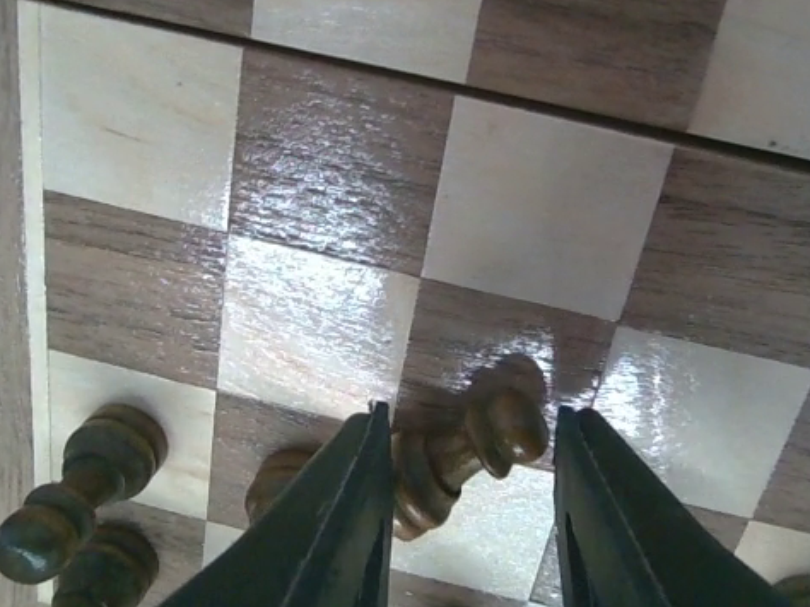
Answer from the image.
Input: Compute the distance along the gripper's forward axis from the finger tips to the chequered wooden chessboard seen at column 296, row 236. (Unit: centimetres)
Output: 1.8 cm
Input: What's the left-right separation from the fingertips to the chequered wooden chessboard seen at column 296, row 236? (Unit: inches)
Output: Left: 1.1 in
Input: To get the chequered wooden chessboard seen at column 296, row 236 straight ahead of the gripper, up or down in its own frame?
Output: Up
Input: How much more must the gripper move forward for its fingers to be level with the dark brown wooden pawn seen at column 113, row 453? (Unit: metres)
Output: 0.009 m
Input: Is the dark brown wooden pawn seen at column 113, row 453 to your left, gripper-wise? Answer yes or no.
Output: Yes
